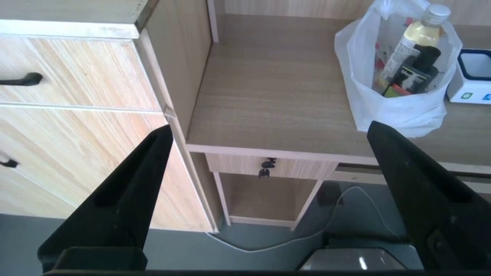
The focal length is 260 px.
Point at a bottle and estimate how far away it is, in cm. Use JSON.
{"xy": [416, 73], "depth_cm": 46.8}
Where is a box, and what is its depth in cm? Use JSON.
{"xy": [469, 87], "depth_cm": 50.9}
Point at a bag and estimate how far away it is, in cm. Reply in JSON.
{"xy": [413, 113], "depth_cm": 42.9}
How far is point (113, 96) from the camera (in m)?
0.369
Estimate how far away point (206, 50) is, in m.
0.612
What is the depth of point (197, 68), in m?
0.540
